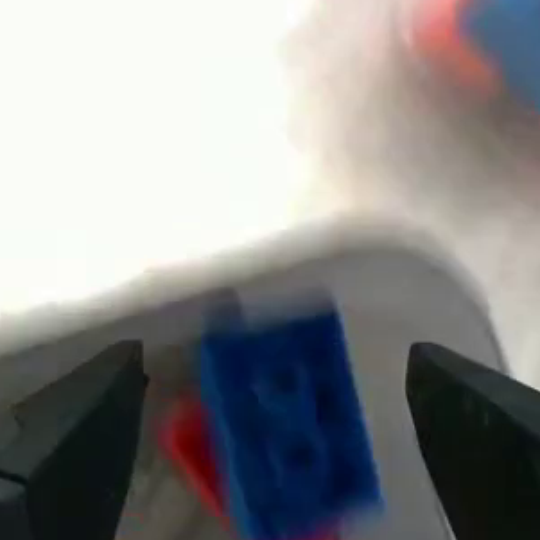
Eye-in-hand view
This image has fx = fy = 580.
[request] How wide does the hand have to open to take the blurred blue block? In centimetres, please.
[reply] 3.4 cm
